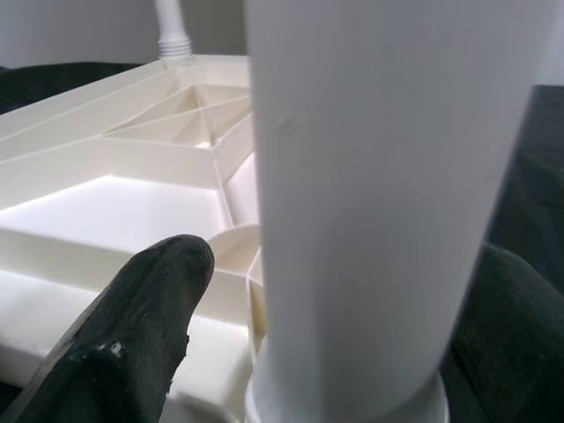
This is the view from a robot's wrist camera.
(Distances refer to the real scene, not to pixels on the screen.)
Distance (point column 85, row 189, point column 219, row 212): 10.6 cm
point column 85, row 189 minus point column 219, row 212 depth: 3.7 cm
point column 250, row 295 camera distance: 11.9 cm
point column 71, row 194 depth value: 23.9 cm
point column 194, row 205 depth: 21.7 cm
point column 128, row 286 range from camera: 6.7 cm
